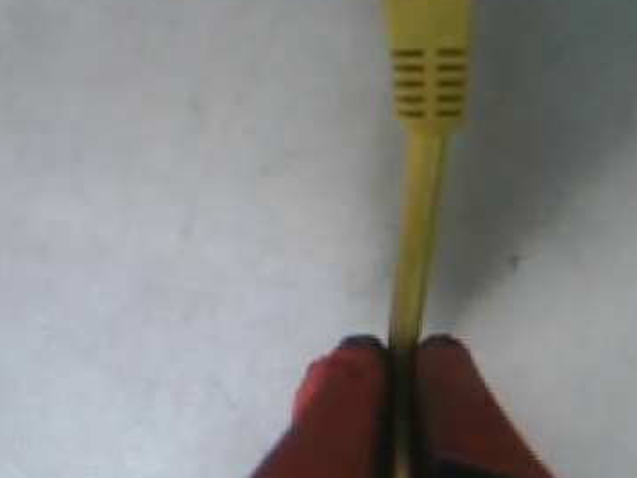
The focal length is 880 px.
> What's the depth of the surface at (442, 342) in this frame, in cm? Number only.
11.3
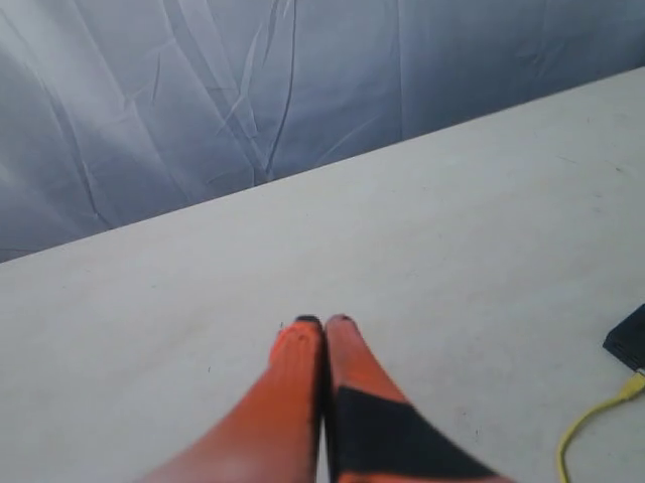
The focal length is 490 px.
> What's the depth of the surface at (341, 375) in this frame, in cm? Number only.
8.8
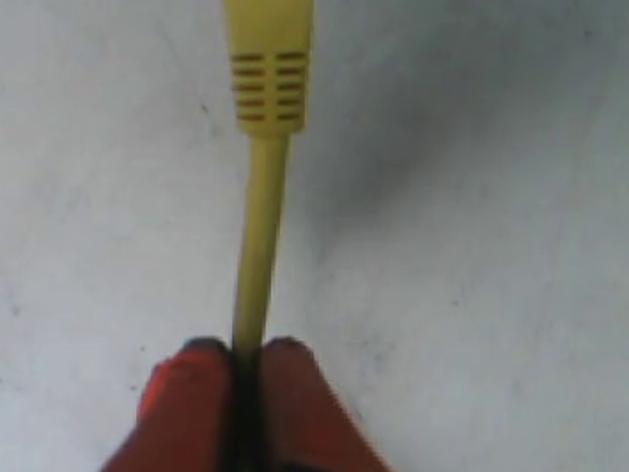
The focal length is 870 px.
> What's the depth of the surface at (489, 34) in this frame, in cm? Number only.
15.2
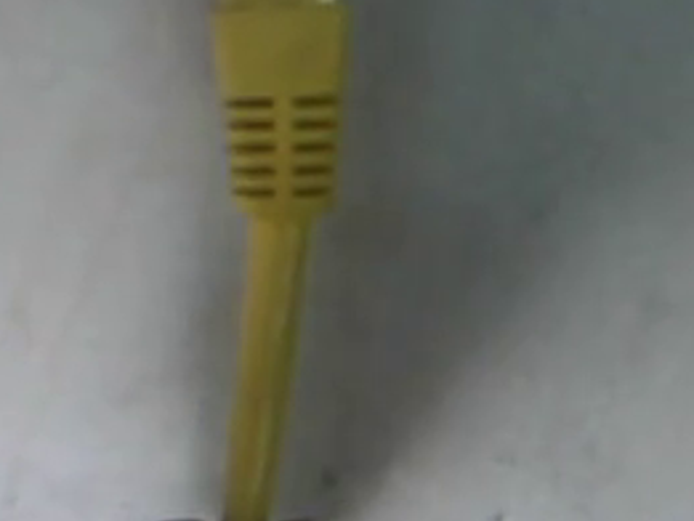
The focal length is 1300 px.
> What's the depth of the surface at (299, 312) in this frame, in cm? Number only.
12.6
